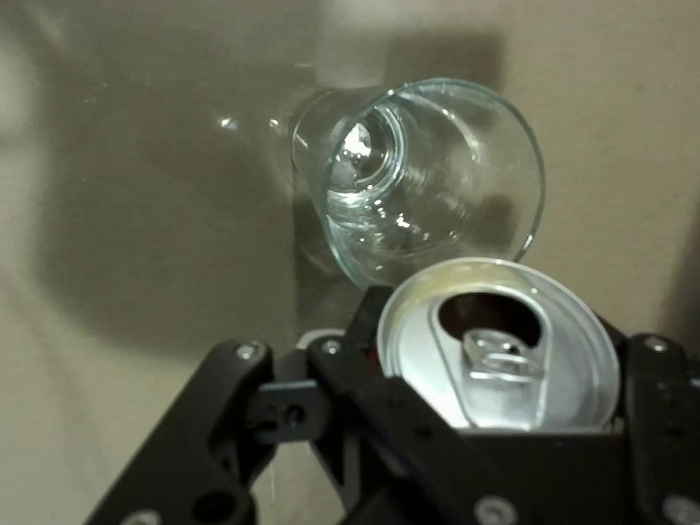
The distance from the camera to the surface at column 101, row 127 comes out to 28.4 centimetres.
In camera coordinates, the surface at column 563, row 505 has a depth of 8.0 centimetres.
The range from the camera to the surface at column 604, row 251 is 36.7 centimetres.
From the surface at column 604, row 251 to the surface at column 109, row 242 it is 31.8 centimetres.
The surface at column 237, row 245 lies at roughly 31.7 centimetres from the camera.
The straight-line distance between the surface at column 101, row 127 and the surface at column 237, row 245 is 9.3 centimetres.
